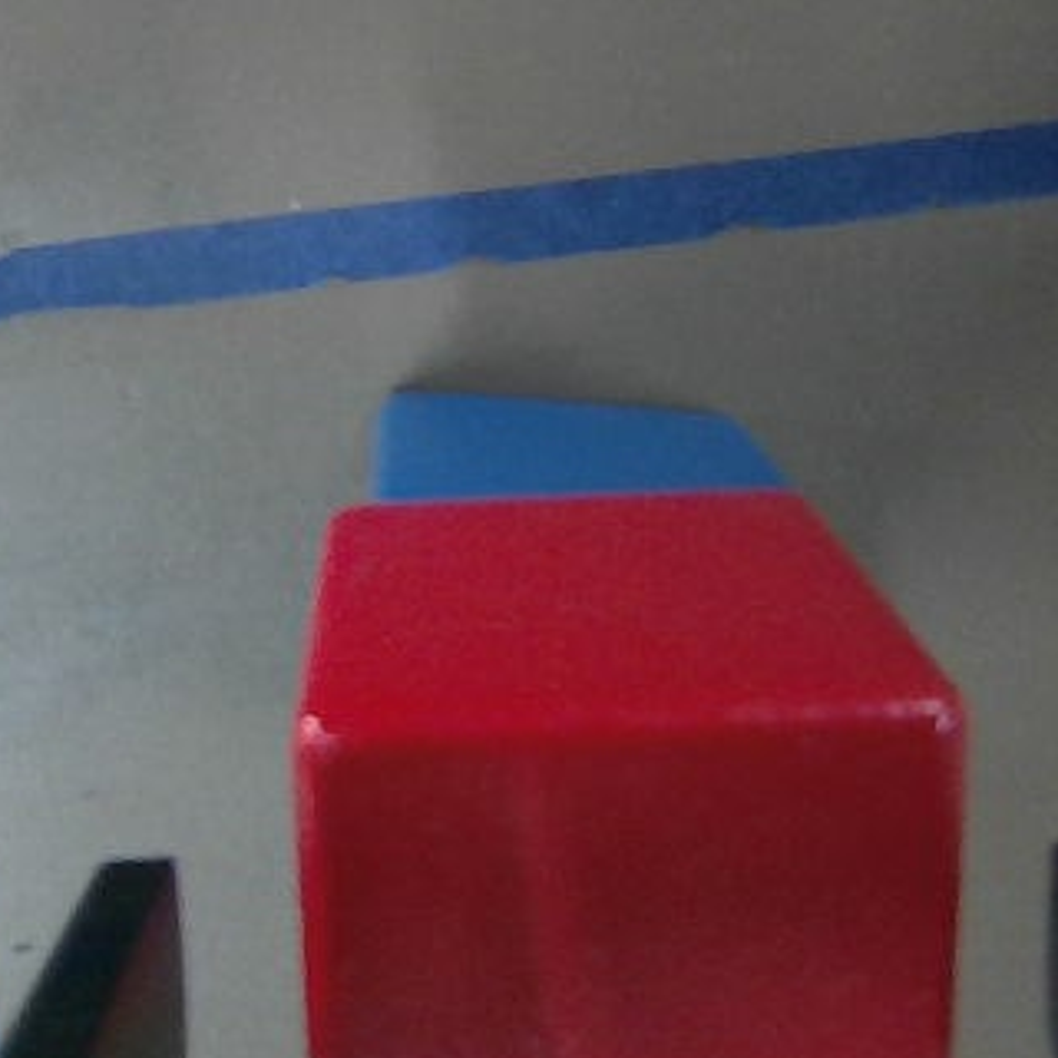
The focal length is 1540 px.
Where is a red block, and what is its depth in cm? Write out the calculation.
Position in the image: (629, 755)
Edge pixels: (299, 813), (957, 813)
Apparent span = 957 − 299 = 658 px
Actual span ≈ 4.8 cm
Depth = focal length × actual span ÷ apparent span = 1540 × 4.8 ÷ 658 = 11.2 cm
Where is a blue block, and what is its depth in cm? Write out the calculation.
Position in the image: (444, 447)
Edge pixels: (378, 447), (758, 447)
Apparent span = 758 − 378 = 380 px
Actual span ≈ 4.9 cm
Depth = focal length × actual span ÷ apparent span = 1540 × 4.9 ÷ 380 = 19.9 cm
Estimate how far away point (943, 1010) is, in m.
0.116
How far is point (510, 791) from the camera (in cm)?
11.0
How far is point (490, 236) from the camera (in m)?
0.202
